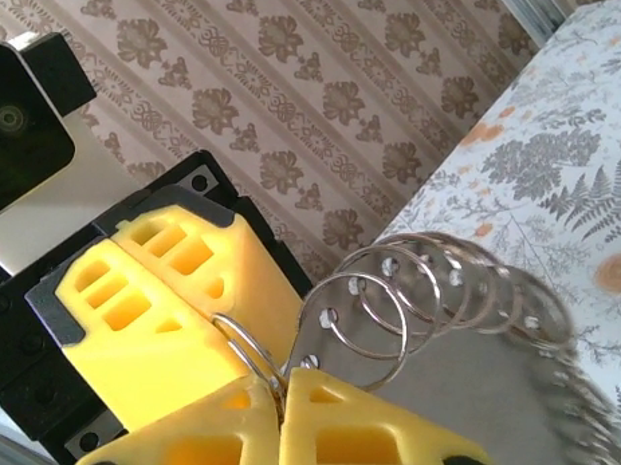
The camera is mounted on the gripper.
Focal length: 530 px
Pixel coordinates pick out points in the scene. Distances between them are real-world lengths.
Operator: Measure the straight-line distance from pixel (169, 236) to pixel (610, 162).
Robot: around 52.3 cm
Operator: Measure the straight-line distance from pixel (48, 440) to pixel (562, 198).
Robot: around 52.4 cm
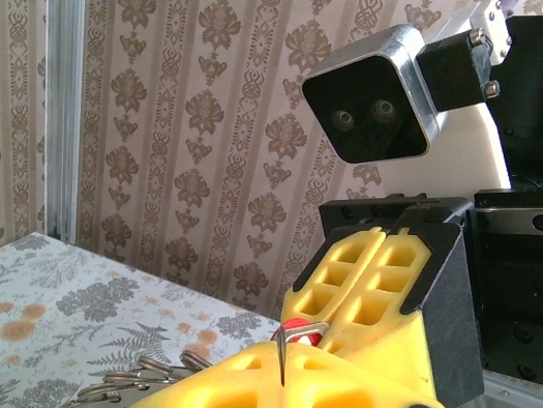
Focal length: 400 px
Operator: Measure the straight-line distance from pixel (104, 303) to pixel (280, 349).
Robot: around 61.0 cm
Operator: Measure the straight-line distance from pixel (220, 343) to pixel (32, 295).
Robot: around 29.2 cm
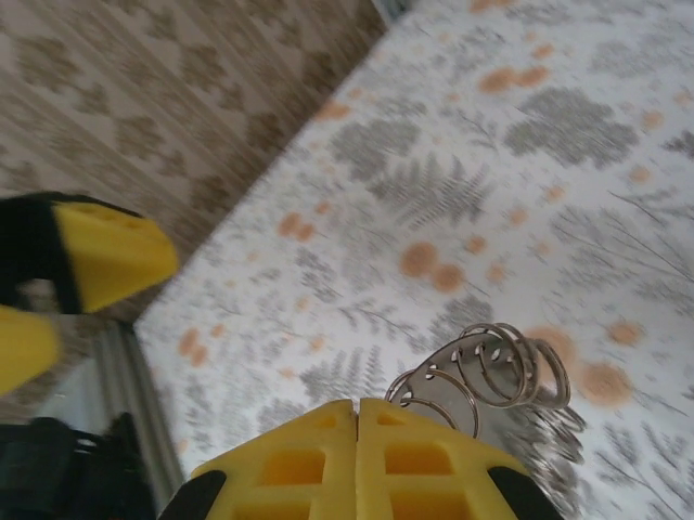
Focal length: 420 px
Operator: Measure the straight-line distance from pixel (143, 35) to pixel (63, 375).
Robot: around 55.2 cm
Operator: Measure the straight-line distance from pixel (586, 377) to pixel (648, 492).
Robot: around 6.9 cm
